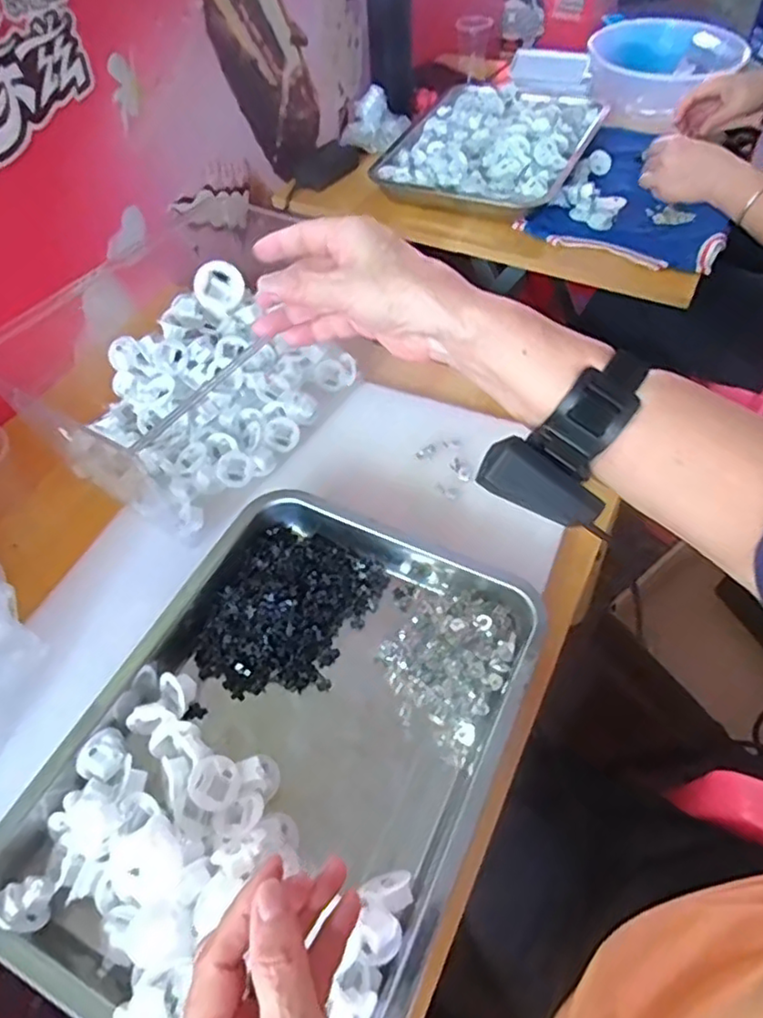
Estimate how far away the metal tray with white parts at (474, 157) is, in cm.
97.5
